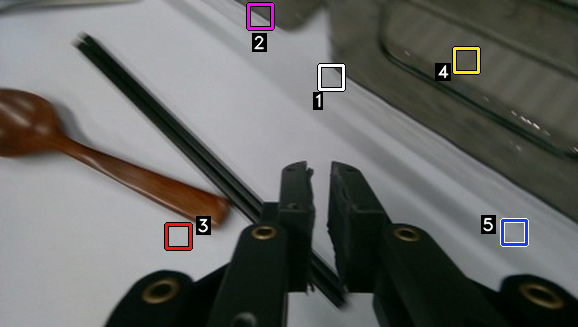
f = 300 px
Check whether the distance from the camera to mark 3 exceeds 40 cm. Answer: No.
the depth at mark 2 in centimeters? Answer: 19.3 cm.
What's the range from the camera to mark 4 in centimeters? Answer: 15.0 cm.
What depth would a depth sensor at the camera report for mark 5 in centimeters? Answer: 11.9 cm.
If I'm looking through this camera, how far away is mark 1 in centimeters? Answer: 16.5 cm.
